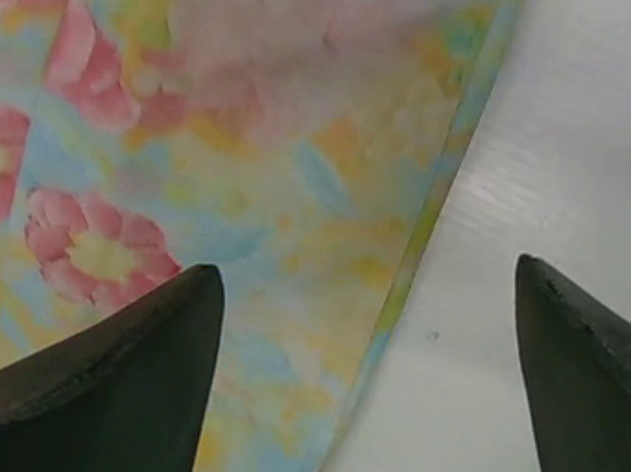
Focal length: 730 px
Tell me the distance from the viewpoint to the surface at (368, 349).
approx. 24.4 cm
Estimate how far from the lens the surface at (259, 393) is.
approx. 25.4 cm
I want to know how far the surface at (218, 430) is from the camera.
approx. 26.4 cm
